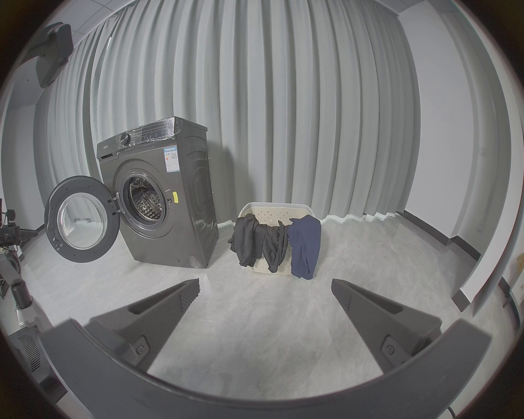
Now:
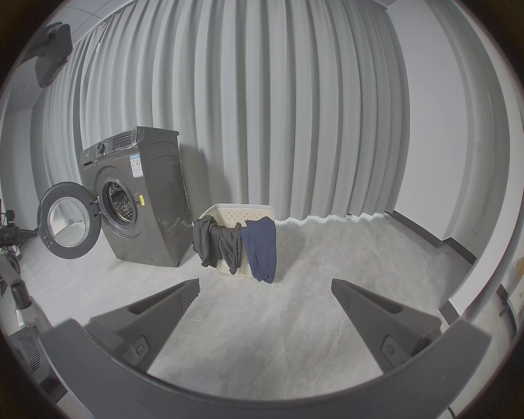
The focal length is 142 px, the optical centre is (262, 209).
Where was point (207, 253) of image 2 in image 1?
[249, 252]
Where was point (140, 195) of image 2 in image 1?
[173, 191]
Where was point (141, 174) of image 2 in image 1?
[177, 169]
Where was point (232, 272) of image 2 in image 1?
[273, 271]
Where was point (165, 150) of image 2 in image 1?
[197, 146]
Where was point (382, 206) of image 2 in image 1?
[394, 206]
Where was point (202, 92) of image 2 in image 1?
[229, 89]
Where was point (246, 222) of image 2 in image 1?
[291, 220]
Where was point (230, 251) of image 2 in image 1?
[274, 249]
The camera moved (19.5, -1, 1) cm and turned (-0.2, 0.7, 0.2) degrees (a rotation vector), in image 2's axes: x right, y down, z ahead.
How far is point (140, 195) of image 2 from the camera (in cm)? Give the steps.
Same point in image 1: (173, 191)
Lens distortion: too large to triangulate
Estimated depth ≈ 58.1 cm
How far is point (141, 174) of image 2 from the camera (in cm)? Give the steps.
Same point in image 1: (177, 169)
Lens distortion: too large to triangulate
Estimated depth ≈ 54.0 cm
